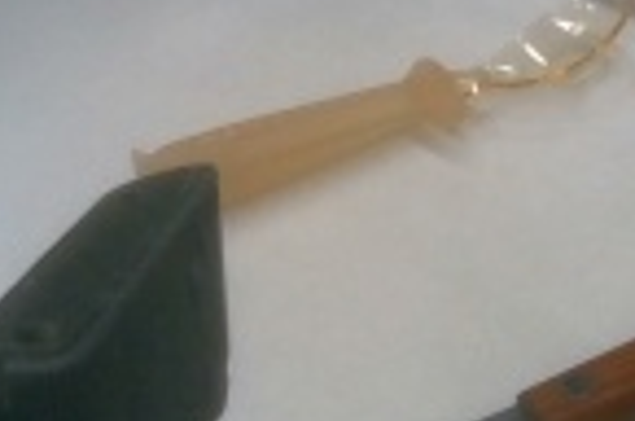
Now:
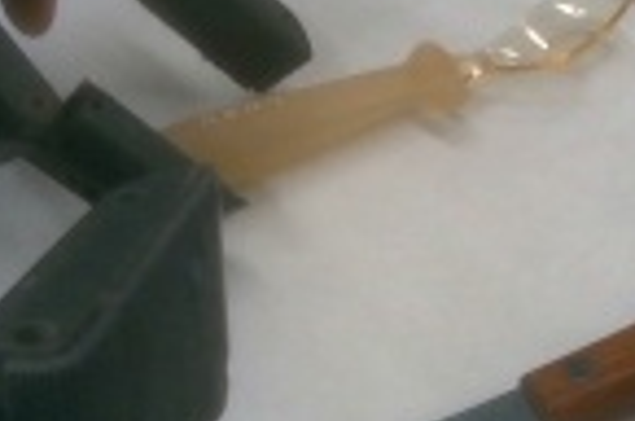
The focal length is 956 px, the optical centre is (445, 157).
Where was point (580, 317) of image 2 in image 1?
[578, 334]
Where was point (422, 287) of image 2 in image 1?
[421, 303]
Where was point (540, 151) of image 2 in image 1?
[539, 167]
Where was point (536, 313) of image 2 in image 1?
[534, 329]
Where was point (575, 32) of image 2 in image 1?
[574, 48]
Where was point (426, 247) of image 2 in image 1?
[425, 264]
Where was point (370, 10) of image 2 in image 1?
[370, 27]
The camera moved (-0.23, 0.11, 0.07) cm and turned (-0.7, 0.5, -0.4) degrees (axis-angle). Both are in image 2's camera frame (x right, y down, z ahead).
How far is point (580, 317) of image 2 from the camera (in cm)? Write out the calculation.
In image 1: (578, 334)
Lens distortion: small
With the camera's turn undone = (578, 334) rotated by (0.7, -0.5, 0.4) degrees = (568, 323)
Parallax in x = 568 - 580 = -12 px
Pixels from centre = 568 - 445 = 123 px
Depth = (focal length · move right - pixels from centre · move ahead) / parallax = (956 · (-0.23) - 123 · 0.07) / (-12) = (-219.88 - 8.61) / (-12) = -228.49 / (-12) = 19.0 cm
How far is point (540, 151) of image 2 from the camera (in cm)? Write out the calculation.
In image 1: (539, 167)
Lens distortion: small
With the camera's turn undone = (539, 167) rotated by (0.7, -0.5, 0.4) degrees = (531, 156)
Parallax in x = 531 - 540 = -9 px, too small to triangulate
Estimated depth ≈ 22.3 cm
